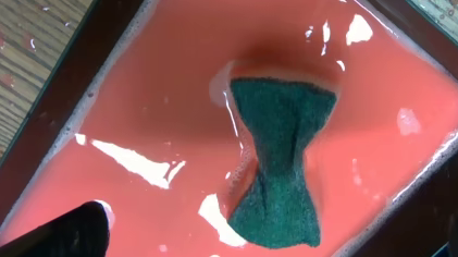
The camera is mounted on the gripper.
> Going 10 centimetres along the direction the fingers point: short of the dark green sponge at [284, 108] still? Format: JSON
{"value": false}
